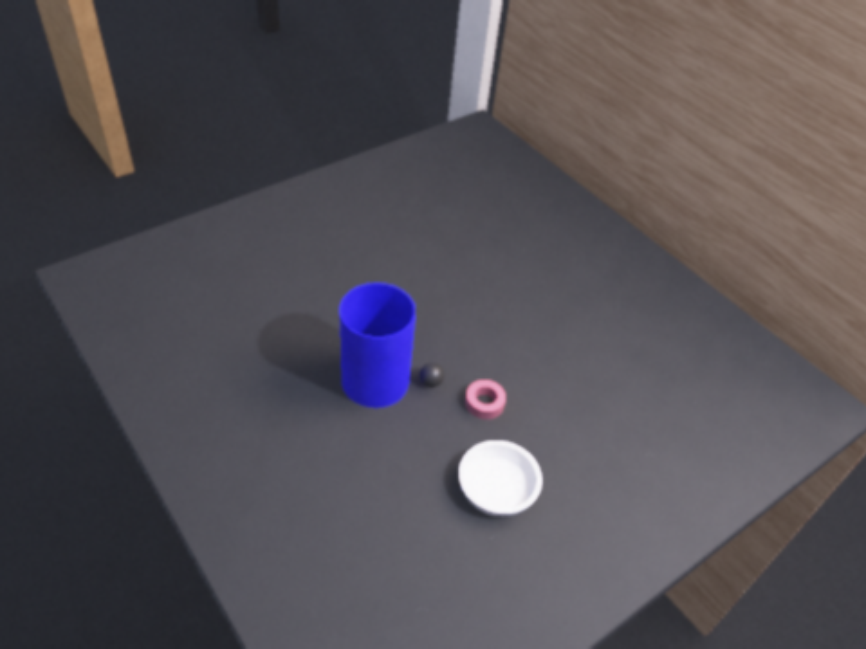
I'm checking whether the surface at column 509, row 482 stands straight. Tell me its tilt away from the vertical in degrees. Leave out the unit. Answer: 90
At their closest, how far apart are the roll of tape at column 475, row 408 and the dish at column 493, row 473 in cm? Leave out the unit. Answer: 6
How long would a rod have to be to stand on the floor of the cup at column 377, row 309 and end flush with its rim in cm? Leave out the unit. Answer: 15
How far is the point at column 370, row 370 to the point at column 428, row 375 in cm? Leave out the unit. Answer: 10
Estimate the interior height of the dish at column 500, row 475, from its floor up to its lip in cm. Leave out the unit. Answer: 2
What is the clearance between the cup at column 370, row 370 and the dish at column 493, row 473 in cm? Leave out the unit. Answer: 13
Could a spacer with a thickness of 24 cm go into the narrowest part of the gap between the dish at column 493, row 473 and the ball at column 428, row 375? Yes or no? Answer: No
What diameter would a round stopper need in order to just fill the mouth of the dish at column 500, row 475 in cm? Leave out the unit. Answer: 9
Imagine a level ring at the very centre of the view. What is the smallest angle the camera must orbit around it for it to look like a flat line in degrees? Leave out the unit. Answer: 48
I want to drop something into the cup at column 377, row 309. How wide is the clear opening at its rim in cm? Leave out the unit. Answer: 9
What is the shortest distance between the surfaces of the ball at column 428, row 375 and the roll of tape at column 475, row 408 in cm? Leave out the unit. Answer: 4
